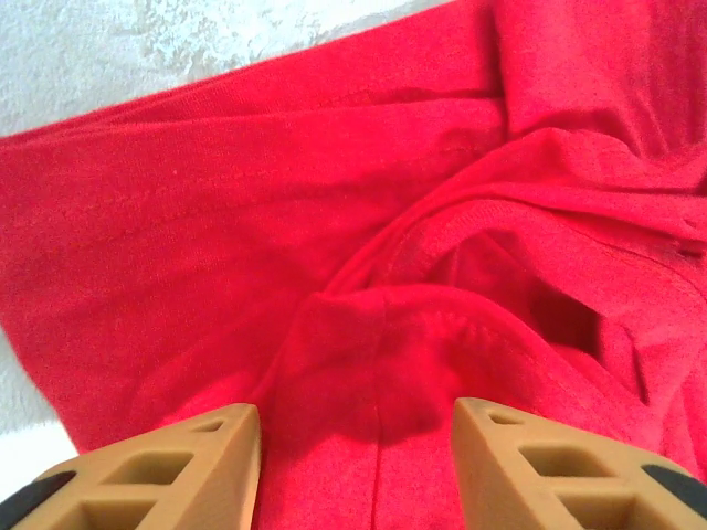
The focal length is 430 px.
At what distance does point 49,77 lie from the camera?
0.09 metres

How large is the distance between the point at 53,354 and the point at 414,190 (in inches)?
3.63

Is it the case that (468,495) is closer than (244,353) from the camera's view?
Yes

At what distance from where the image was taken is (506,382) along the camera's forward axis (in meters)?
0.10

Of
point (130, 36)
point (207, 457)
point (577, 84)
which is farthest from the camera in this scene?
point (577, 84)

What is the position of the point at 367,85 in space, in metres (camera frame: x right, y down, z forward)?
(0.005, -0.045, 0.110)

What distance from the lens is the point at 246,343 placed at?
0.10 m

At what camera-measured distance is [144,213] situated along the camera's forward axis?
9.4 centimetres

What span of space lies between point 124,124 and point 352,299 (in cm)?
6.3

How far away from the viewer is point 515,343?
10.2 cm

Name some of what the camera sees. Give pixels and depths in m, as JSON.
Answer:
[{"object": "t-shirt", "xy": [387, 331], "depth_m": 0.101}]

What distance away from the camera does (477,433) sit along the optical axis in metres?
0.08

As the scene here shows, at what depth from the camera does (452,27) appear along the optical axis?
0.11m

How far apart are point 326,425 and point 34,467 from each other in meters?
0.07

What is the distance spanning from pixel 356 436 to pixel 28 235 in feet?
0.27

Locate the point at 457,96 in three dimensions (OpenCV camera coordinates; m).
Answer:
(0.030, -0.045, 0.117)

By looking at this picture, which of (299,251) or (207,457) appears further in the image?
(299,251)

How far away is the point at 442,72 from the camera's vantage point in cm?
11.5
